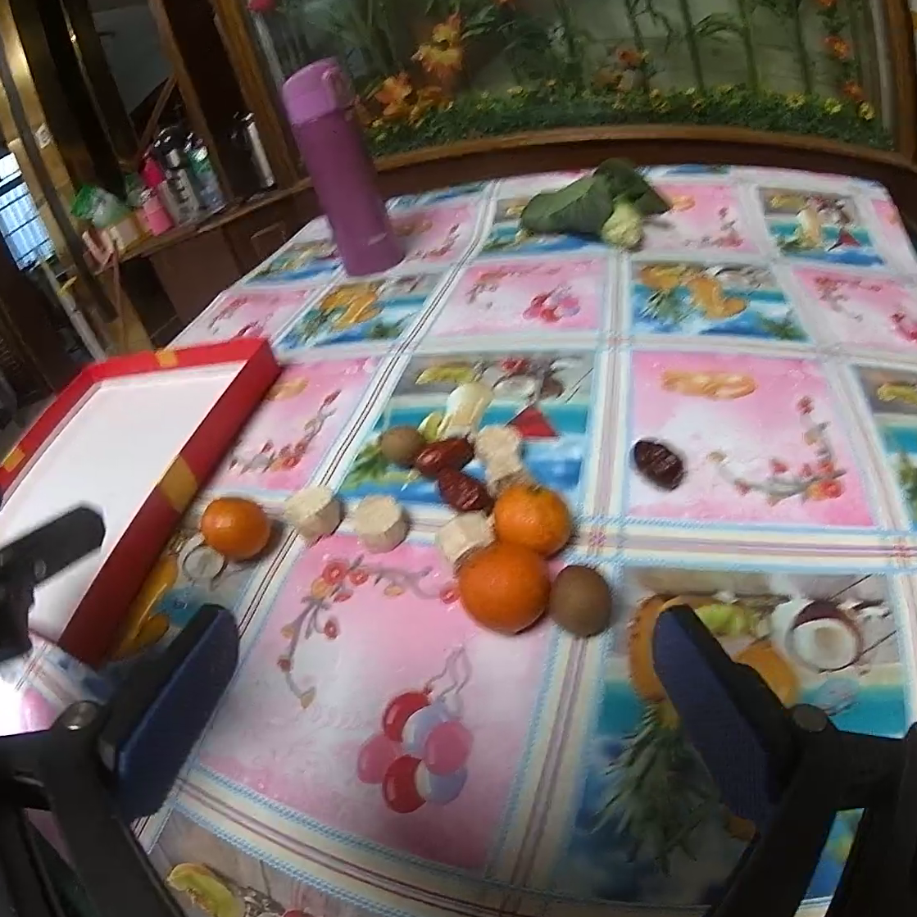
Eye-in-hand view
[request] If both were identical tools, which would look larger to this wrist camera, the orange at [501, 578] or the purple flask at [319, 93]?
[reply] The orange.
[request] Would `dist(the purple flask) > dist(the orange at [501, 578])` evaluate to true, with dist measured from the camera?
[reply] Yes.
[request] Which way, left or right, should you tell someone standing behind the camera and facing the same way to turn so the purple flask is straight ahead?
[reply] Left.
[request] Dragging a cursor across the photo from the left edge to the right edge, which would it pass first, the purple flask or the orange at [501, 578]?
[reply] The purple flask.
